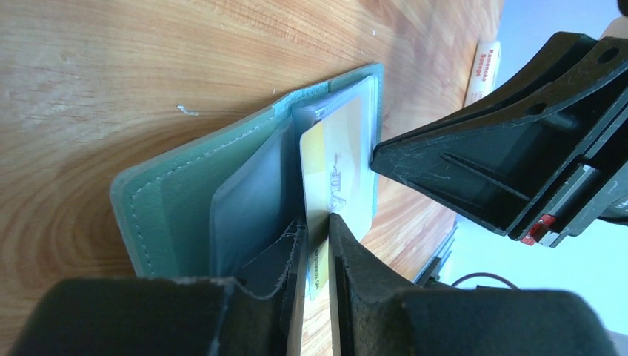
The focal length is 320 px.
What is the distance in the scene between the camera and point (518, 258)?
0.69m

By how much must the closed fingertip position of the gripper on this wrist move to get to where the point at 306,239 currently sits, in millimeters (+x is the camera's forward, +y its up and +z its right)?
(-25, -5, -3)

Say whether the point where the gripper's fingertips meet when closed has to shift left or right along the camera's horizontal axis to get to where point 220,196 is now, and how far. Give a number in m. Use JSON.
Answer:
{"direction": "left", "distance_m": 0.028}

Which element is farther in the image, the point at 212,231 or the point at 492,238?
the point at 492,238

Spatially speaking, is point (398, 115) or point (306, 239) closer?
point (306, 239)

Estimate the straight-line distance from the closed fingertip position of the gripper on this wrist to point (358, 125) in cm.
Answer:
4.9

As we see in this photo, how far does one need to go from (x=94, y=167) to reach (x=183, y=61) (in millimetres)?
36

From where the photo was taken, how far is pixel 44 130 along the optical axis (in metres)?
0.07

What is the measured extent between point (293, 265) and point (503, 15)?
75.1cm

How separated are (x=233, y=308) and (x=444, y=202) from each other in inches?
6.30

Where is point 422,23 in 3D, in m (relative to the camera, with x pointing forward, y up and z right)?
(0.241, 0.120, 0.078)

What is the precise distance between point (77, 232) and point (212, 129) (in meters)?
0.04

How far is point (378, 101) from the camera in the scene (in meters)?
0.18

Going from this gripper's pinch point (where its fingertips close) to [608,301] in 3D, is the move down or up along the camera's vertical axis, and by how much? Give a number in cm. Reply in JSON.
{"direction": "down", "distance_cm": 21.3}

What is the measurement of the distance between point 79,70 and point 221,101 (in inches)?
1.54

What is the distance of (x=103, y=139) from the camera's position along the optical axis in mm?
74

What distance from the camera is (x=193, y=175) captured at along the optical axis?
0.09 m

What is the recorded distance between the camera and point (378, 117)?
0.651 ft

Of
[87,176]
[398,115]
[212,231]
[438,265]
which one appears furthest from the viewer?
[438,265]

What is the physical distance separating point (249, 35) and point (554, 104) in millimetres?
131

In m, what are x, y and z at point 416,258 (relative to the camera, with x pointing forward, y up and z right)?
(0.427, -0.103, 0.130)

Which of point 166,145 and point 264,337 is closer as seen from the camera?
point 264,337

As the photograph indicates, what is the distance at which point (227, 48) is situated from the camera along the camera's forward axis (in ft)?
0.32

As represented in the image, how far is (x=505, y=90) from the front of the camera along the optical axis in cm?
17.2

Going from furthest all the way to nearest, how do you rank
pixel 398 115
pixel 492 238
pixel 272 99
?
pixel 492 238 → pixel 398 115 → pixel 272 99

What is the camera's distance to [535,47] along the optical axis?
2.014ft

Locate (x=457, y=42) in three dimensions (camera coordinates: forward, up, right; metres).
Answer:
(0.351, 0.153, 0.152)
